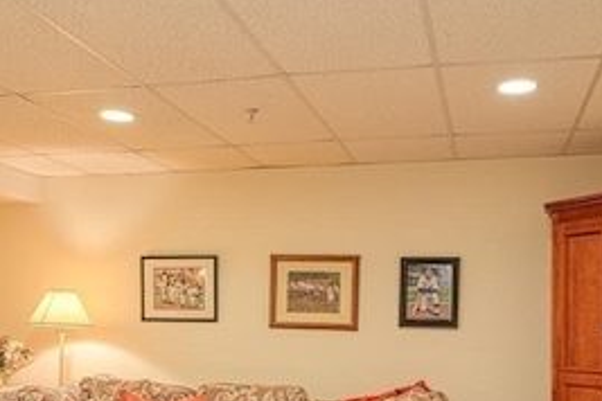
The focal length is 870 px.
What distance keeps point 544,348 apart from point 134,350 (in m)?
2.76

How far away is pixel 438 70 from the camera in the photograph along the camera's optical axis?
372 cm

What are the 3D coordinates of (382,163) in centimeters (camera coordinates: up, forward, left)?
(23, 580, -52)

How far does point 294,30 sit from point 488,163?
2.83 meters

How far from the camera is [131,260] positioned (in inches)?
241

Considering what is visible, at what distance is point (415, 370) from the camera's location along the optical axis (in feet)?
18.4

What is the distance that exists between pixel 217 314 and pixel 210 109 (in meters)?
2.06

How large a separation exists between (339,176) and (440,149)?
2.56 feet

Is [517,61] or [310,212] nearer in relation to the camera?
[517,61]

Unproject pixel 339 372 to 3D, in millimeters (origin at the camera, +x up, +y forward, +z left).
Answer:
(-1151, 5727, -251)

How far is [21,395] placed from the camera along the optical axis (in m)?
4.76

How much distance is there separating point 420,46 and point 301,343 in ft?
9.53

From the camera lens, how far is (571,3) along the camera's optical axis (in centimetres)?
298

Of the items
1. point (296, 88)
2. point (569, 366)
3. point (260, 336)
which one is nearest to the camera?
point (296, 88)

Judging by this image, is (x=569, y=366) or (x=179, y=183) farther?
(x=179, y=183)

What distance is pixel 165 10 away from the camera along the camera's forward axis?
2932 millimetres

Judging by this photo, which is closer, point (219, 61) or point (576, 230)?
point (219, 61)

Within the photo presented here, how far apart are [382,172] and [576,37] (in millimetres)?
2584

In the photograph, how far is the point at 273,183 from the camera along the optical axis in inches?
235

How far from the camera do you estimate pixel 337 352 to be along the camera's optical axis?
5748 mm

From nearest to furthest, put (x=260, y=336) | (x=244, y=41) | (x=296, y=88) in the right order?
(x=244, y=41) < (x=296, y=88) < (x=260, y=336)

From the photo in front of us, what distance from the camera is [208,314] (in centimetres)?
594

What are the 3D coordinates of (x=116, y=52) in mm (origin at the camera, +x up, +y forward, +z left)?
(567, 3379, 720)
